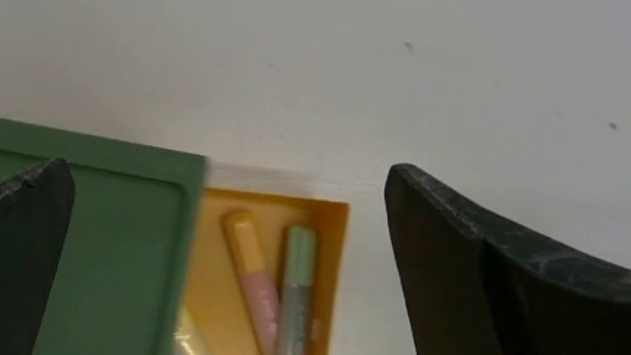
how far ahead of the gripper tips is the yellow cap at (239, 228) along its axis
Answer: Looks like 12.2 cm.
Figure out the distance from the fingertips to the teal pen at (303, 236).
Answer: Roughly 30.1 cm.
